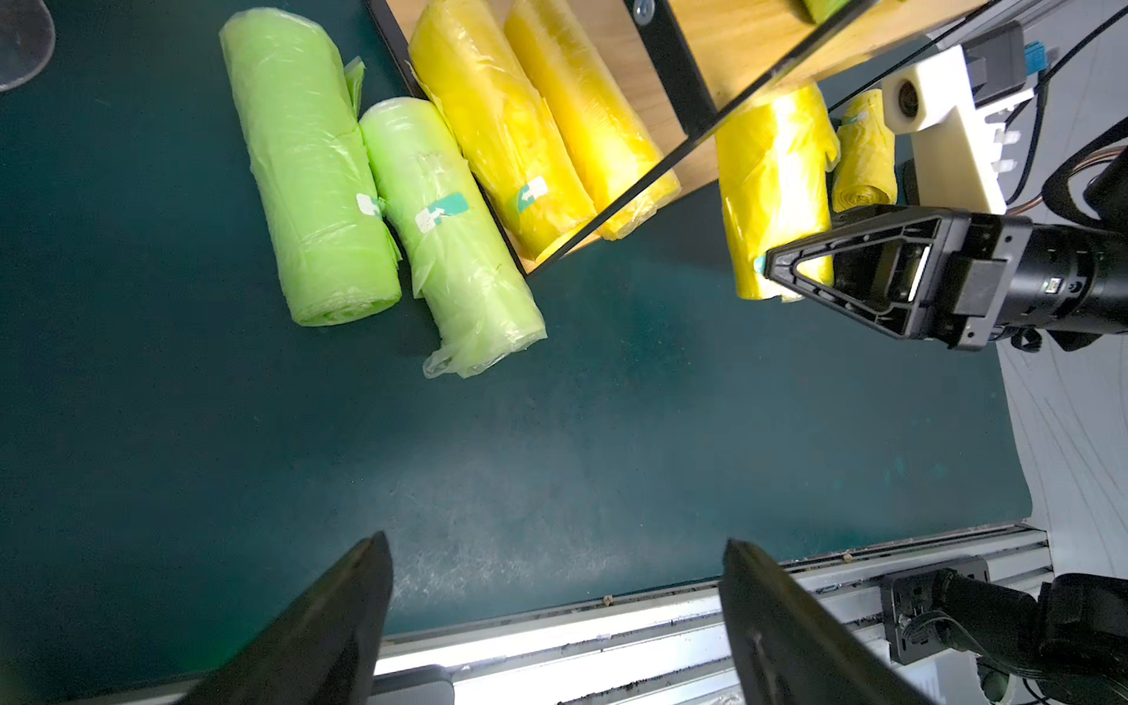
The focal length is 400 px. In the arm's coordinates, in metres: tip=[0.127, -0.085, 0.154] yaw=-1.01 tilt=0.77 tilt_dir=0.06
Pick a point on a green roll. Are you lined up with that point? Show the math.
Green roll: at (295, 96)
Spot straight below the gripper: (448, 480)
Offset right in the image: about -0.087 m
Offset up in the image: about 0.170 m
Image right, in the arm's axes = (cos(yaw), sin(yaw)) = (cos(-1.01), sin(-1.01)) = (0.532, -0.847)
Image up, in the arm's axes = (-sin(yaw), cos(yaw)) = (0.847, 0.532)
Move = offset right * image right + offset up * image up = -0.087 * (0.532, -0.847) + 0.170 * (0.847, 0.532) = (0.098, 0.164) m
Goal = tip + move = (0.127, -0.085) + (0.098, 0.164) = (0.225, 0.079) m
Length of the move = sqrt(0.098^2 + 0.164^2) = 0.191 m
Lined up (within 0.02 m)? 0.191 >= 0.02, so no
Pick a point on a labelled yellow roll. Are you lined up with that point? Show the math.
Labelled yellow roll: at (777, 143)
Spot straight below the gripper: (448, 480)
Offset right in the image: about 0.133 m
Offset up in the image: about 0.162 m
Image right, in the arm's axes = (cos(yaw), sin(yaw)) = (cos(-1.01), sin(-1.01)) = (0.532, -0.847)
Image up, in the arm's axes = (-sin(yaw), cos(yaw)) = (0.847, 0.532)
Move = offset right * image right + offset up * image up = 0.133 * (0.532, -0.847) + 0.162 * (0.847, 0.532) = (0.208, -0.026) m
Goal = tip + move = (0.127, -0.085) + (0.208, -0.026) = (0.335, -0.111) m
Length of the move = sqrt(0.208^2 + (-0.026)^2) = 0.210 m
Lined up (within 0.02 m)? 0.210 >= 0.02, so no
